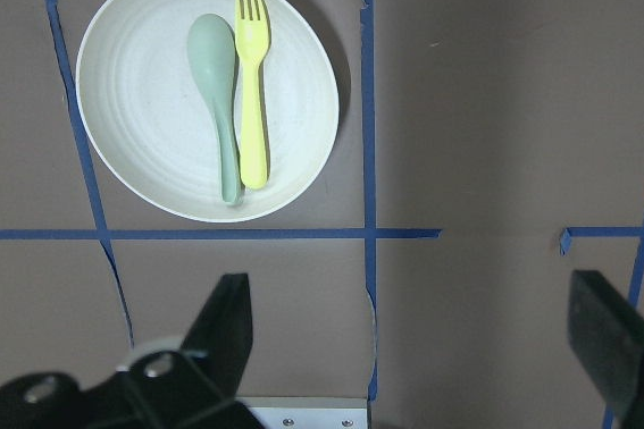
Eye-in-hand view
How should the gripper move sideways to get away from the spoon at x=210, y=45: to the left or to the right?
=> Right
The plate at x=145, y=116 is fixed in place; which horizontal direction should the fork at x=251, y=14 be shifted to reach it?
=> Left
In the image, to move the plate at x=145, y=116 to the fork at x=251, y=14, is the direction down or up?
=> Up
To get to the plate at x=145, y=116, what vertical direction in the photo does the spoon at x=210, y=45 need to move in?
=> Down
